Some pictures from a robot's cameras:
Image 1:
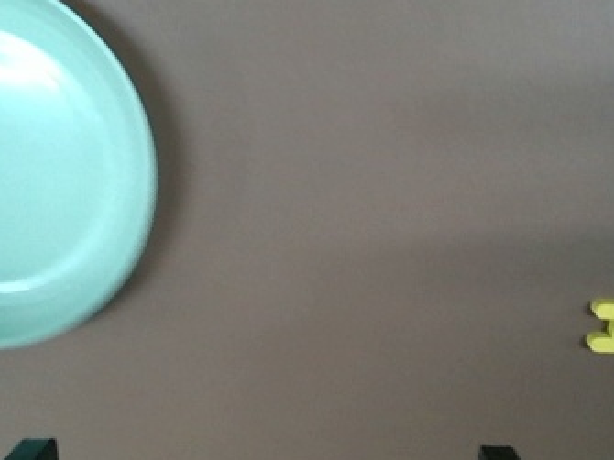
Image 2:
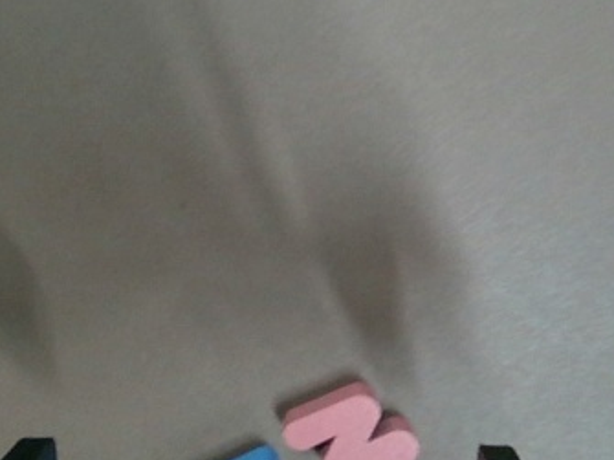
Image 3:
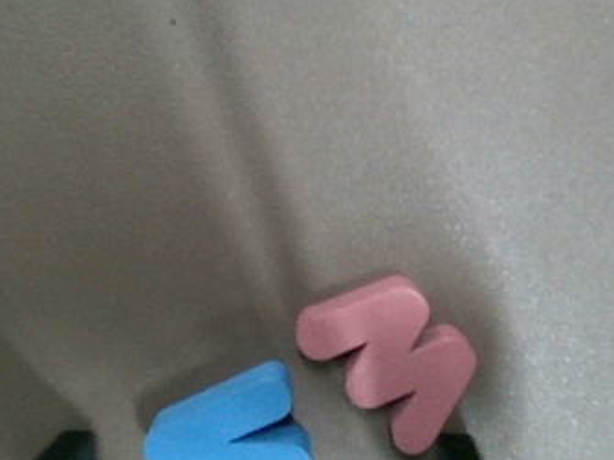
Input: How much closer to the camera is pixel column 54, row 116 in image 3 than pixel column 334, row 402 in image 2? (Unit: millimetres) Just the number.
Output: 48
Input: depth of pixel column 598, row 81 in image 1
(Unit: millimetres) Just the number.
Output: 371
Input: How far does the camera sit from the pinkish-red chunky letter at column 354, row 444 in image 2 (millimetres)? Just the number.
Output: 181
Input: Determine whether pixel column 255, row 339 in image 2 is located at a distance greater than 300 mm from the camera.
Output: no
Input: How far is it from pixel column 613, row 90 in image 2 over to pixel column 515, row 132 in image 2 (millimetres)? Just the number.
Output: 25
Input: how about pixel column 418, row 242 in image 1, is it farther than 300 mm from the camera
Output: yes
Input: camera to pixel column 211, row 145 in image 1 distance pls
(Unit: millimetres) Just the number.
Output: 382
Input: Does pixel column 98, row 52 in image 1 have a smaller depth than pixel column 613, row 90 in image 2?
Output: no
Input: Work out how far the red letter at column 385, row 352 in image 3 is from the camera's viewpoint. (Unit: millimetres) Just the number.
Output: 135
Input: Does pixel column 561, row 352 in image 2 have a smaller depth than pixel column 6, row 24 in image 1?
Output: yes
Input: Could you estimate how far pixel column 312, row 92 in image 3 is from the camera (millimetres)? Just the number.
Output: 131
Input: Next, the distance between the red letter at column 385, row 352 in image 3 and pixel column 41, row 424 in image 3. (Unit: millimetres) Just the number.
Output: 72
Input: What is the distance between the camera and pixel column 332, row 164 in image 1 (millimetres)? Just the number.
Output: 384
